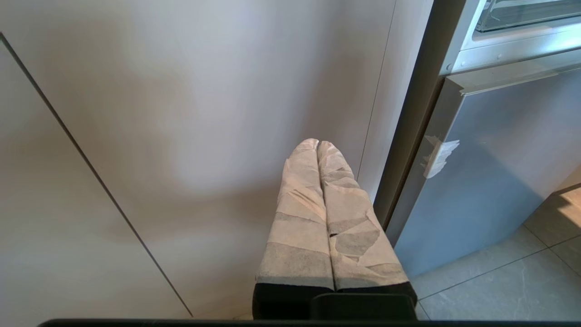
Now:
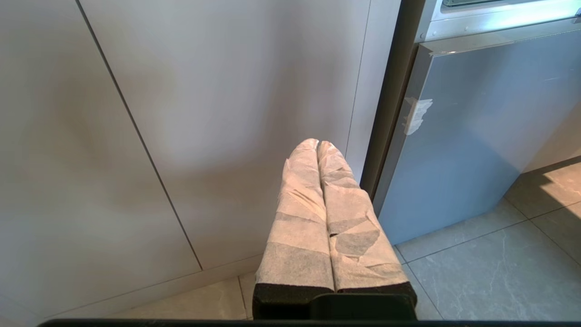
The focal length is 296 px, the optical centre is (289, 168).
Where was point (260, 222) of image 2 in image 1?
[257, 267]
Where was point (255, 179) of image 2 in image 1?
[251, 227]
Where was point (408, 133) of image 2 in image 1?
[428, 176]
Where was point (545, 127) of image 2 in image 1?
[576, 157]
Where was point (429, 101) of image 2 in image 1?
[456, 142]
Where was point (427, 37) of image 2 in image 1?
[454, 68]
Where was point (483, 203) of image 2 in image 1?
[500, 232]
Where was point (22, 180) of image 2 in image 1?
out of view
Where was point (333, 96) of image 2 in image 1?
[342, 136]
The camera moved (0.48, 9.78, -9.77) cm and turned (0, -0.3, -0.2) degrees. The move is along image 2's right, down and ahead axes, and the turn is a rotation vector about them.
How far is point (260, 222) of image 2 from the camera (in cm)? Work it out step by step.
Match in image 1: (257, 267)
Lens distortion: small
Corrected for the turn = (257, 267) rotated by (0, 0.3, 0.2) degrees = (258, 267)
Parallax in y = 267 - 222 = 45 px
Pixels from centre = 267 - 168 = 99 px
Depth = (focal length * move down - pixels from centre * move ahead) / parallax = (296 * 9.78 - 99 * (-9.77)) / 45 = (2894.88 - (-967.23)) / 45 = 3862.11 / 45 = 85.8 cm
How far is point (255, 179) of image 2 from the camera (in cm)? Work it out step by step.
Match in image 1: (251, 227)
Lens distortion: small
Corrected for the turn = (251, 227) rotated by (0, 0.3, 0.2) degrees = (252, 227)
Parallax in y = 227 - 179 = 48 px
Pixels from centre = 227 - 168 = 59 px
Depth = (focal length * move down - pixels from centre * move ahead) / parallax = (296 * 9.78 - 59 * (-9.77)) / 48 = (2894.88 - (-576.43)) / 48 = 3471.31 / 48 = 72.3 cm
